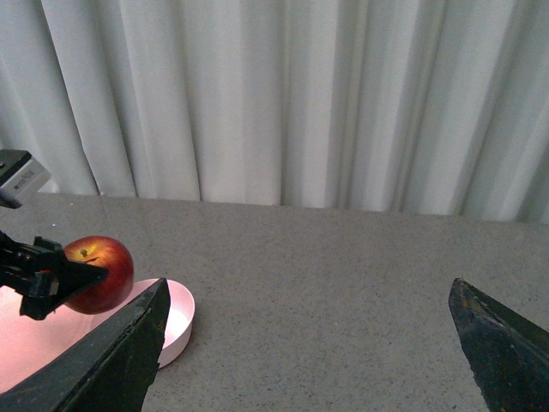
Query: how far away is the apple at x=117, y=271 from the bowl at x=178, y=317
In cm, please. Roughly is fine.
Result: about 12 centimetres
Query: What's the depth to the bowl at x=178, y=317? In cm, please. Roughly is fine.
Result: about 43 centimetres
Query: Distance of the surface at x=280, y=321 from the lens? In cm, please. Roughly is fine.
Result: about 45 centimetres
Query: What's the camera depth reading for the surface at x=36, y=305? In cm, please. Roughly is fine.
Result: about 29 centimetres
